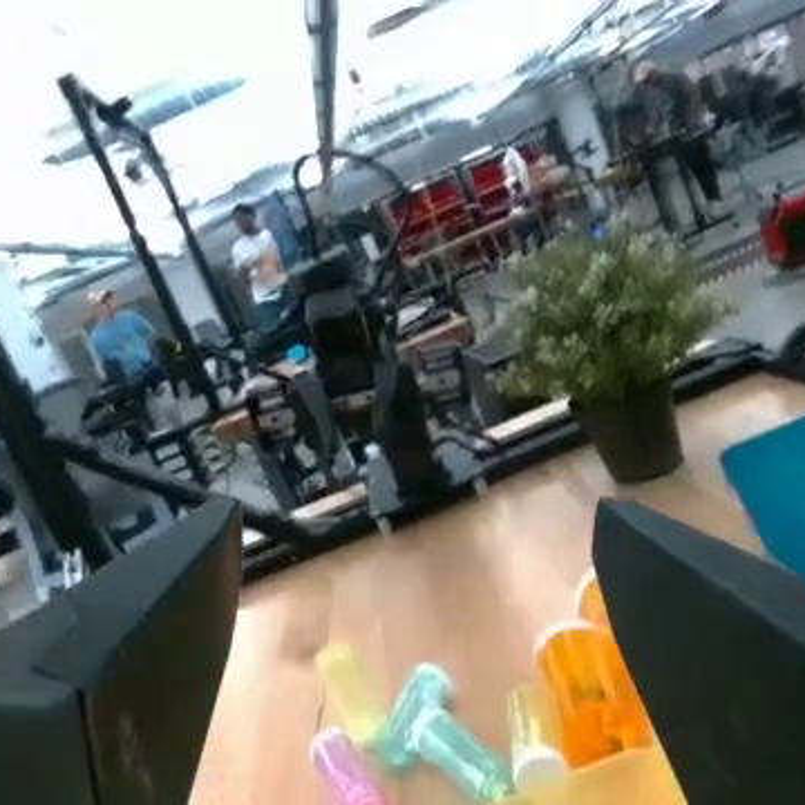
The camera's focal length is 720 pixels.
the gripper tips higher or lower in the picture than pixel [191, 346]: lower
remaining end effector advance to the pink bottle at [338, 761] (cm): 20.6
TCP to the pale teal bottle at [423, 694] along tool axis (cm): 24.0
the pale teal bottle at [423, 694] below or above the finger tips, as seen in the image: below
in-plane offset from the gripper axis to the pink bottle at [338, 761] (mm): left: 28 / down: 274
